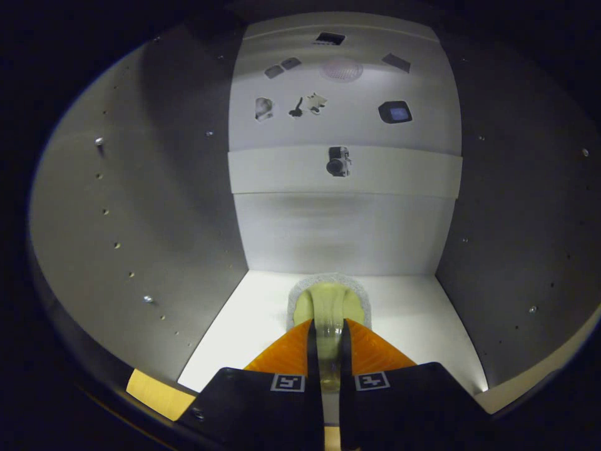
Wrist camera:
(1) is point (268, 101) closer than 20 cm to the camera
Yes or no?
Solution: No
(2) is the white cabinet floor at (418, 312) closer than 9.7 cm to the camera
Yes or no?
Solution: No
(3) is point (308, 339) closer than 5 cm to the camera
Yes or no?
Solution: No
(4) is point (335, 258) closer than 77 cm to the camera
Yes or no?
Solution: Yes
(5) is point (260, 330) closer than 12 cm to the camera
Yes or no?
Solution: No
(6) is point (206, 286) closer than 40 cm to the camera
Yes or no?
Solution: Yes
